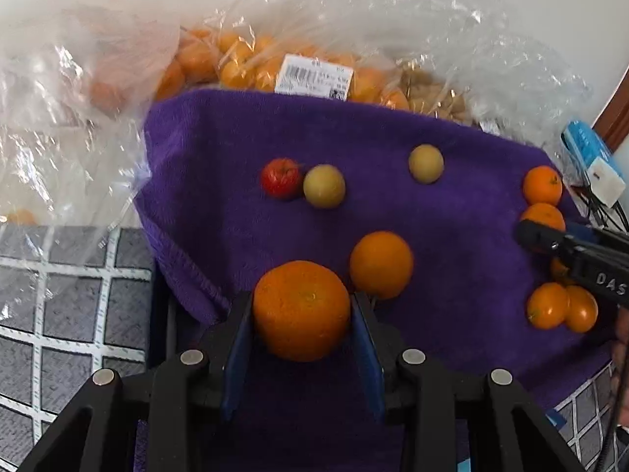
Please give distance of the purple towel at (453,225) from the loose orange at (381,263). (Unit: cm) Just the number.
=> 8.9
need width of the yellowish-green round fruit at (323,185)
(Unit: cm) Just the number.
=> 2.4
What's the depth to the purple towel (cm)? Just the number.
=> 18.7
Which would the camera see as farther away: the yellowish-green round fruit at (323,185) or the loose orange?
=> yellowish-green round fruit
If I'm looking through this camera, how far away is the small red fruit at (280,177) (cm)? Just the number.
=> 16.2
